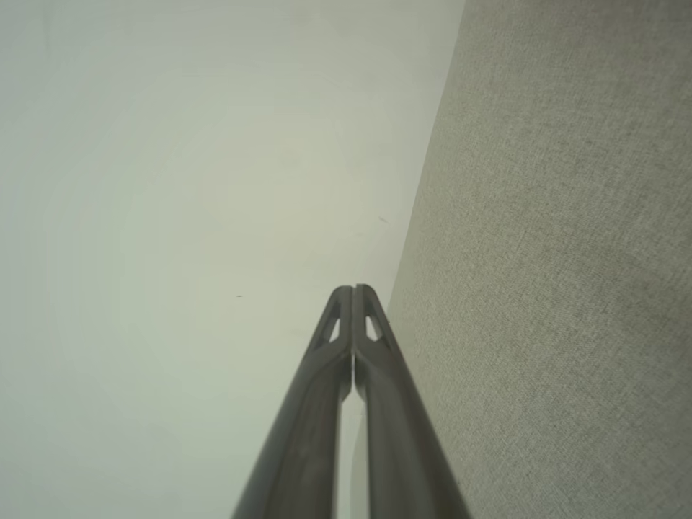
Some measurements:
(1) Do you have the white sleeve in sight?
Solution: no
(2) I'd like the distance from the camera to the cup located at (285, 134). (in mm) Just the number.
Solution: not in the image
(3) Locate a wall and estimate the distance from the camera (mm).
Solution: (122, 217), 541 millimeters
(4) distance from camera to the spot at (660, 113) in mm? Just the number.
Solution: 134
